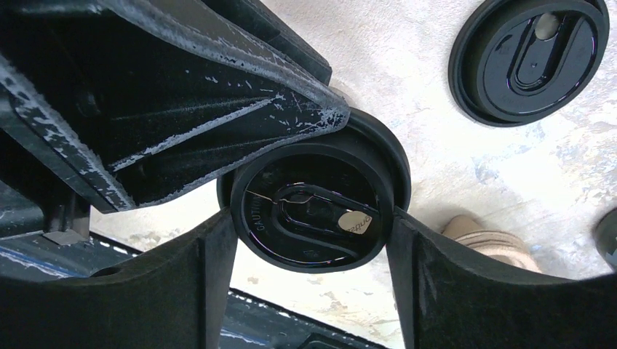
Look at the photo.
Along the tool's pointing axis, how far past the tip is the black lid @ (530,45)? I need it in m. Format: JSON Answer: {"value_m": 0.091}
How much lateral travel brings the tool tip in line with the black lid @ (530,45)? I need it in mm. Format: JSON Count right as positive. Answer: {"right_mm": 126}
